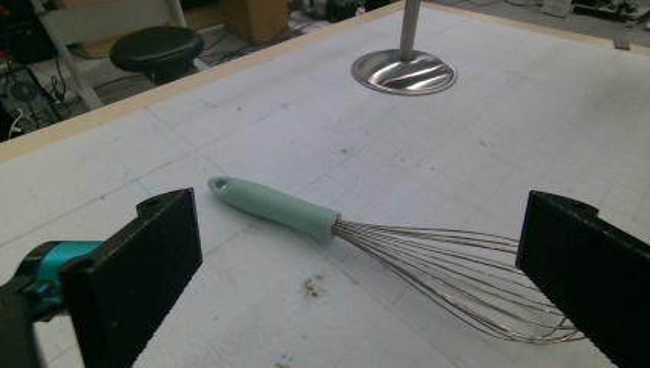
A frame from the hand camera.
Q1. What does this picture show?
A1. A kitchen utensil lies on a worktable between two black gripper jaws, with a shiny metal disc on a rod and a cluttered room behind.

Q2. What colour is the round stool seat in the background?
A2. The stool seat is black.

Q3. camera distance: the surface at (11, 210) less than the surface at (54, 72)?
A3. yes

Q4. Which one is closer up, the pale green handle at (276, 207) or the white gridded mat at (537, 115)?
A4. the pale green handle

Q5. How much distance separates the camera from the surface at (620, 304)? Use millimeters.
A5. ~64 mm

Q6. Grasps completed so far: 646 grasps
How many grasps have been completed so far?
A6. 646 grasps

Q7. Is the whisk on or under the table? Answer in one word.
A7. On

Q8. How much is the distance from the white gridded mat at (537, 115) to the surface at (284, 206)? Use millimeters.
A8. ~325 mm

